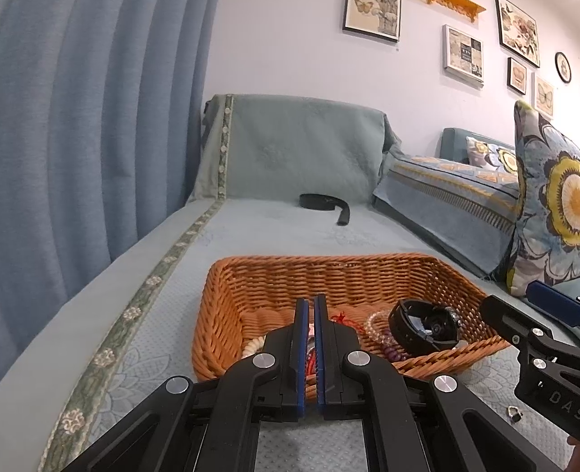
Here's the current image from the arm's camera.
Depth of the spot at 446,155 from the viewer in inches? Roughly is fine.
49 inches

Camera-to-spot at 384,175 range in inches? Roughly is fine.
43 inches

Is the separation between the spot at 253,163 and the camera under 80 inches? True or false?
True

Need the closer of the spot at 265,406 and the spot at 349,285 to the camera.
The spot at 265,406

